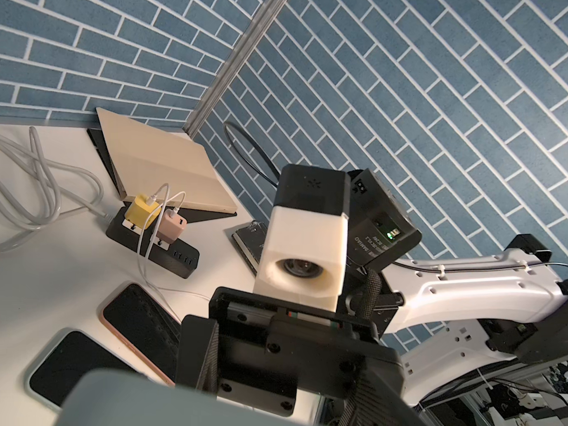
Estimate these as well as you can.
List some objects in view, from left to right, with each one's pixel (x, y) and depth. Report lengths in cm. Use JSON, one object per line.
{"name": "smartphone", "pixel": [71, 354], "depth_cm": 32.2}
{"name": "smartphone", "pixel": [133, 316], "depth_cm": 39.2}
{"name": "yellow charger", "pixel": [143, 211], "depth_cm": 43.8}
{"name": "beige notebook", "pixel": [144, 157], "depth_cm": 60.4}
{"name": "pink charger", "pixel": [172, 225], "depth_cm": 46.0}
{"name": "black power strip", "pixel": [181, 259], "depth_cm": 48.2}

